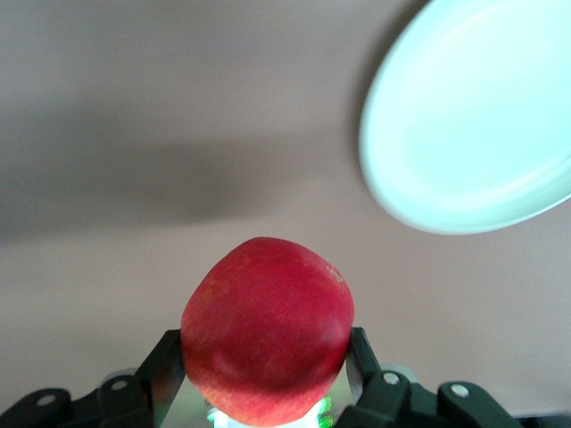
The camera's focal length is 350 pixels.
Which is at less depth: point <278, 256> or the pomegranate @ <268, 343>? Answer: the pomegranate @ <268, 343>
How far off is point <163, 189> from whoever took this picture? Answer: approx. 30.6 centimeters
Tell me the distance between point <69, 211> and the pomegranate @ <268, 343>. Answer: approx. 27.6 centimeters
Camera-to-point <457, 373> range? Answer: approx. 55.1 centimeters
In the actual world, point <457, 373> is how far from point <278, 256>? Answer: approx. 54.0 centimeters
How much further away from here is point <402, 285> than point <298, 414>? Answer: approx. 27.3 centimeters
